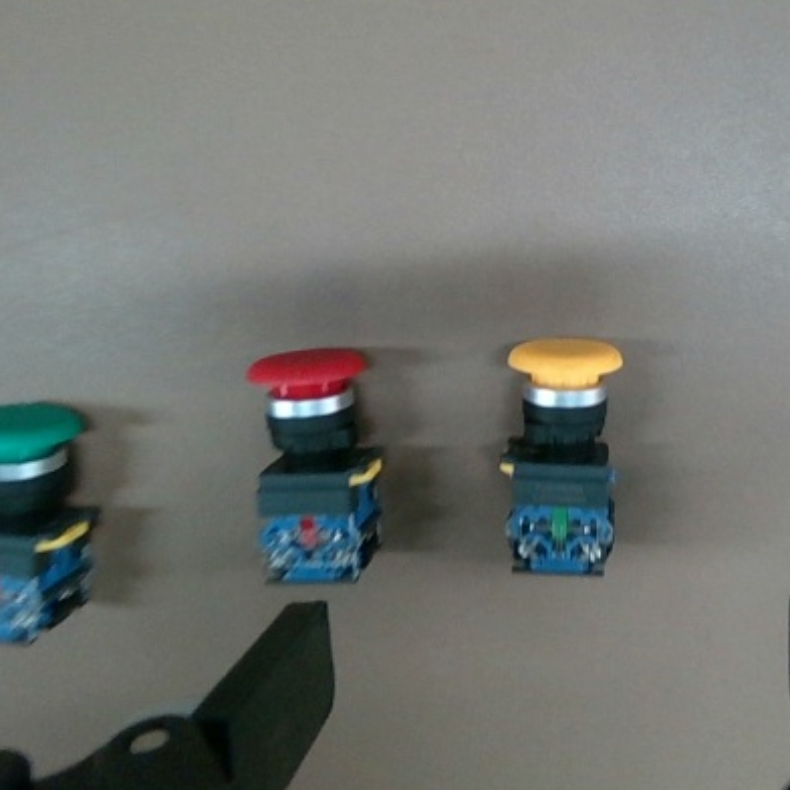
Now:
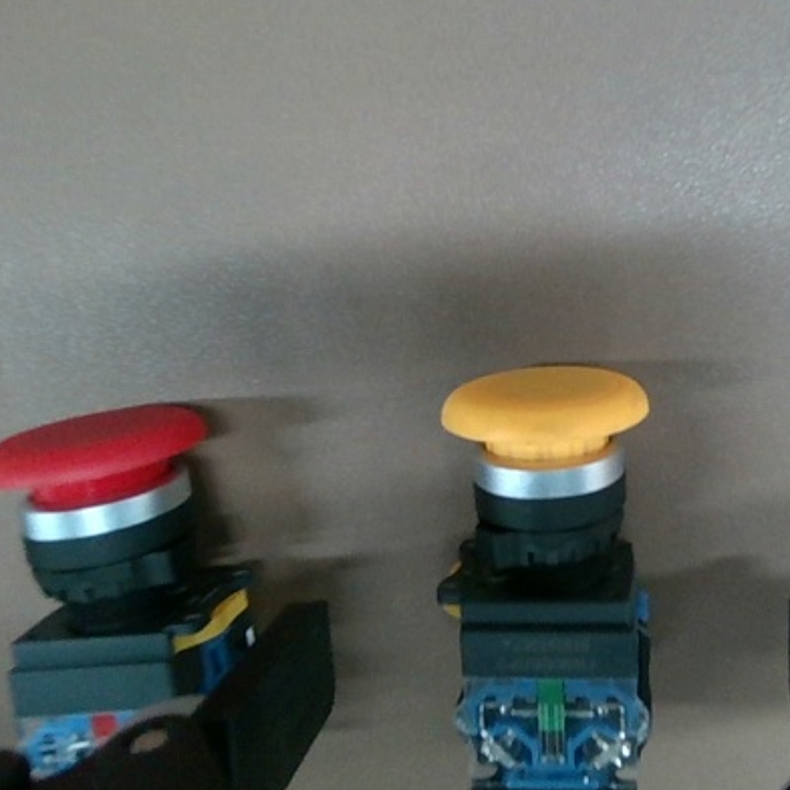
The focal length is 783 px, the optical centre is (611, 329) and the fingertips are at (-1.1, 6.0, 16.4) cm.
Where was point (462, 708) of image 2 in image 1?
[510, 522]
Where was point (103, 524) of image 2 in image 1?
[311, 411]
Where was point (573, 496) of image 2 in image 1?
[579, 407]
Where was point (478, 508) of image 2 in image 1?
[524, 411]
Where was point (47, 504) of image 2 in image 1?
[281, 397]
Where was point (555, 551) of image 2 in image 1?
[567, 436]
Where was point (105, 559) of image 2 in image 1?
[313, 430]
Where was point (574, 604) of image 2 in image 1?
[575, 466]
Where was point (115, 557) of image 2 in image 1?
[318, 430]
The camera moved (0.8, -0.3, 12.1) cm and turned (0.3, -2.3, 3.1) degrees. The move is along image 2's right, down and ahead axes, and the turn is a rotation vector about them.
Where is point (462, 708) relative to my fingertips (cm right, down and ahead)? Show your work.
In image 1: (510, 522)
Lens distortion: small
Without the rotation = (510, 522) rotated by (-0.3, 2.3, -3.1) degrees = (552, 530)
Disparity in y = 530 − 708 = -178 px
Pixels from centre = 530 − 329 = 201 px
Depth = (focal length × move down − pixels from centre × move ahead) / disparity = (783 × (-0.3) − 201 × 12.1) / (-178) = (-234.9 − 2432.1) / (-178) = -2667 / (-178) = 15.0 cm
Right of the camera = (x − centre x) × depth / focal length = (462 − 611) × 15.0 / 783 = -2.9 cm
Down from the camera = (y − centre y) × depth / focal length = (708 − 329) × 15.0 / 783 = 7.3 cm
Offset = (right, down, depth) − fingertips = (-2.9, 7.3, 15.0) − (-1.1, 6.0, 16.4) = (-1.8, 1.3, -1.4) cm
Would closing now pinch that exact spot? maybe
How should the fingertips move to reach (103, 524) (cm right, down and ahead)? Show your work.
In image 1: (311, 411)
Lens distortion: small
Without the rotation = (311, 411) rotated by (-0.3, 2.3, -3.1) degrees = (351, 429)
Disparity in x = 351 − 103 = 248 px
Pixels from centre = 351 − 611 = -260 px
Depth = (focal length × move right − pixels from centre × move ahead) / disparity = (783 × 0.8 − (-260) × 12.1) / 248 = (626.4 − (-3146)) / 248 = 3772.4 / 248 = 15.2 cm
Right of the camera = (x − centre x) × depth / focal length = (103 − 611) × 15.2 / 783 = -9.9 cm
Down from the camera = (y − centre y) × depth / focal length = (524 − 329) × 15.2 / 783 = 3.8 cm
Offset = (right, down, depth) − fingertips = (-9.9, 3.8, 15.2) − (-1.1, 6.0, 16.4) = (-8.8, -2.2, -1.2) cm
Would closing now pinch that exact spot? no
